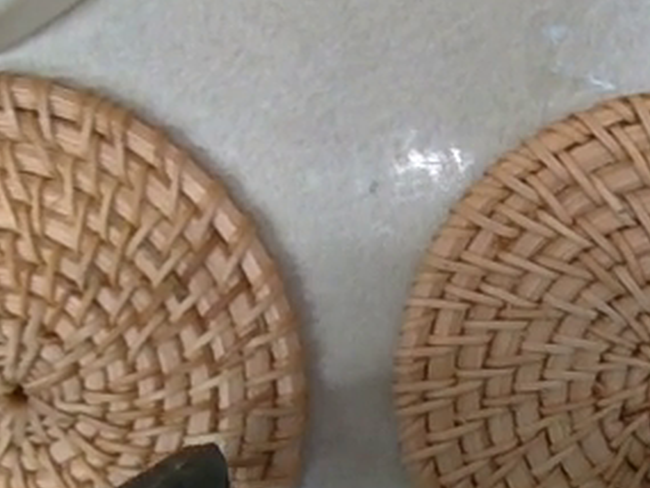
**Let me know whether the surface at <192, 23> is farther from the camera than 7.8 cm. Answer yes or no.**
yes

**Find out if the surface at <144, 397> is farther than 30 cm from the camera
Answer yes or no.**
no

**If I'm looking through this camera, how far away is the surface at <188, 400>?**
About 15.9 cm from the camera.

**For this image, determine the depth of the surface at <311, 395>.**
It's about 15.9 cm away.

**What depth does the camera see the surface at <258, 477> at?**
I'd say 16.0 cm.

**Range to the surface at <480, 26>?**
It's about 14.6 cm away.

